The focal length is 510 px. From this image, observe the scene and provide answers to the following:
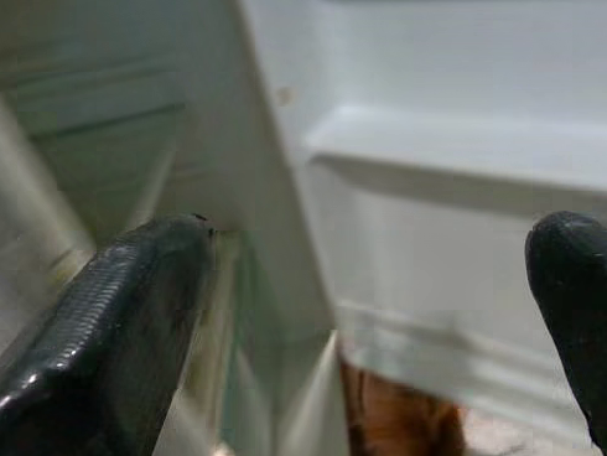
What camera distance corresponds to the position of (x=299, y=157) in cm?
48.6

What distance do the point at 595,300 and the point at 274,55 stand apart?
0.401 metres

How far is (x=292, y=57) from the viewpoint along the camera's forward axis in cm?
45.0

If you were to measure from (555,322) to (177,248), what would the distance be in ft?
0.221

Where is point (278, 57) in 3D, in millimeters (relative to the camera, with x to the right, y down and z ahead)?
(-22, -148, 439)

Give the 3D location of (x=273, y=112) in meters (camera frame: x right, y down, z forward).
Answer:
(-0.027, -0.105, 0.458)

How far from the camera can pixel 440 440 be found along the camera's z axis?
77.8 cm

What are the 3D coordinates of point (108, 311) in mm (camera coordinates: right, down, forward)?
(-25, 11, 67)

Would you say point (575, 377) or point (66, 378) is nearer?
point (66, 378)

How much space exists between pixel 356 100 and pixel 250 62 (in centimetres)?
10.9

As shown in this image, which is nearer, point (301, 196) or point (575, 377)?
point (575, 377)

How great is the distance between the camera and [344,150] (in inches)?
18.91

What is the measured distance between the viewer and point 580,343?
0.267 feet

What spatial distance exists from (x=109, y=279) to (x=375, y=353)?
0.643 metres

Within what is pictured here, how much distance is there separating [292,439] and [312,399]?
0.052 metres

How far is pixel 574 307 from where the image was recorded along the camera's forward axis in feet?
0.268

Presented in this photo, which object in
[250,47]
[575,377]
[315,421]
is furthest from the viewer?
[315,421]

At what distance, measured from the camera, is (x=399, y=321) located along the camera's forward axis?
0.651 m

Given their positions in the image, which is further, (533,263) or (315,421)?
(315,421)

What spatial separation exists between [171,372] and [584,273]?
6.7 centimetres

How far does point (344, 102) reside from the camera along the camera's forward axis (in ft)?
1.604

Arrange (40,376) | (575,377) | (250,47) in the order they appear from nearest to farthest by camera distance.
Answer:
(40,376) → (575,377) → (250,47)

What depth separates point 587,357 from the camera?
79 millimetres
